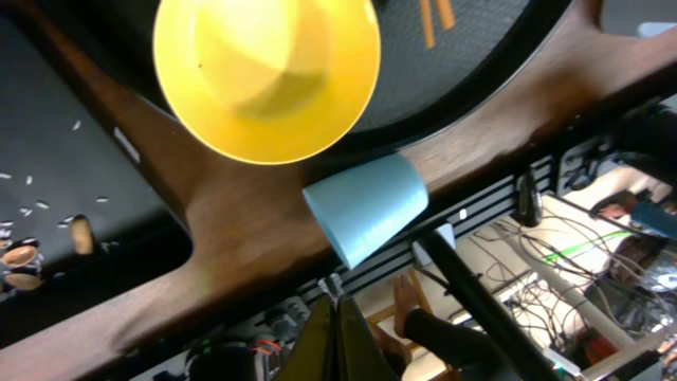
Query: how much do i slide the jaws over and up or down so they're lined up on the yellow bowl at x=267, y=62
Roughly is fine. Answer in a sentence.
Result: The offset is 5 cm left and 5 cm up.
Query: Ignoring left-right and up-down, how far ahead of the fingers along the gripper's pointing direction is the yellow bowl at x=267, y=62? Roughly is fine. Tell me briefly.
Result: 17 cm ahead.
